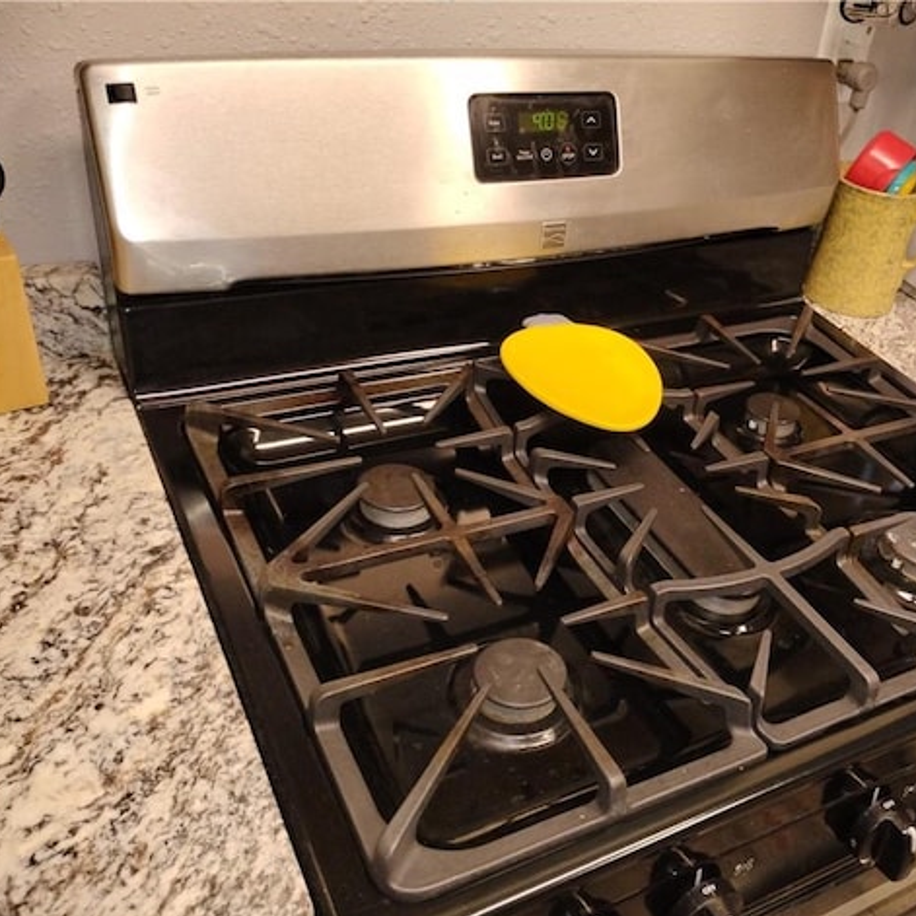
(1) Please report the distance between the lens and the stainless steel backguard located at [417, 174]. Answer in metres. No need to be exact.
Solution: 1.47 metres
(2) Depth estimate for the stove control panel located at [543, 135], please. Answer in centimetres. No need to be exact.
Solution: 152 centimetres
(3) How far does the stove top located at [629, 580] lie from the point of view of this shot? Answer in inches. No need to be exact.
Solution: 52 inches
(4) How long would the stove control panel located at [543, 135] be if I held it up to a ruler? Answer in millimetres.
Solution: 134 millimetres
